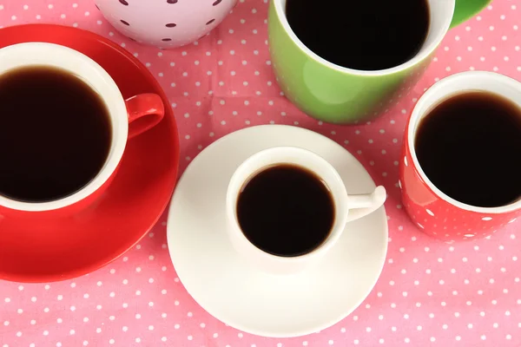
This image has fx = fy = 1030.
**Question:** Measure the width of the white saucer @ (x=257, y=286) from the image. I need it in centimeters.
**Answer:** 12.1 centimeters

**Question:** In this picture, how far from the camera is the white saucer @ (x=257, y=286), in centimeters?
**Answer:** 57.0 centimeters

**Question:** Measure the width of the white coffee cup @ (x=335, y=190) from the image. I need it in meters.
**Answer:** 0.064 meters

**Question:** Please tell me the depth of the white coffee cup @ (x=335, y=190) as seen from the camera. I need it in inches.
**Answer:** 21.6 inches

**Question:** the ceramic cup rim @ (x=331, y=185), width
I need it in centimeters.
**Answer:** 6.4 centimeters

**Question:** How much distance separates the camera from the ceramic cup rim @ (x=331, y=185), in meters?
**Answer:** 0.552 meters

